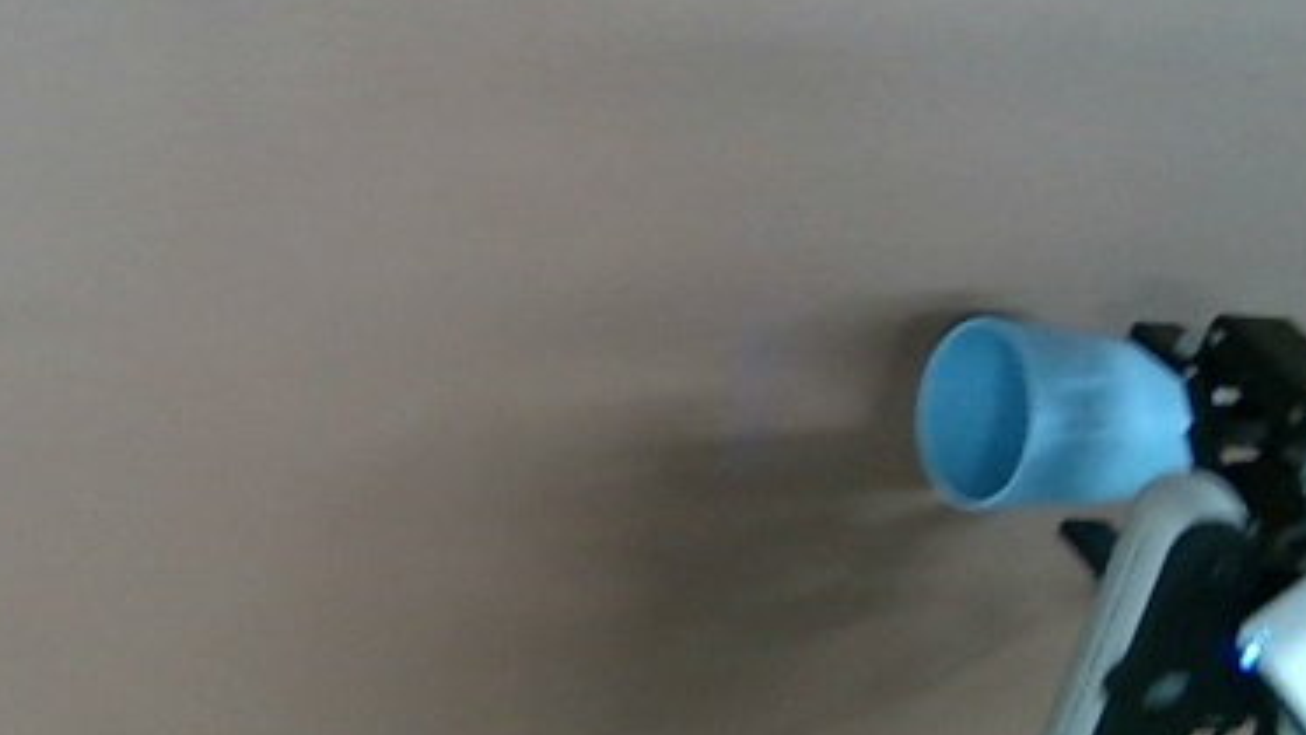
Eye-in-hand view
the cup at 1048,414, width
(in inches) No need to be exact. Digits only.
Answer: 3
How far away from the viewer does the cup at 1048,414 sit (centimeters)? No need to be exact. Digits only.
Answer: 52
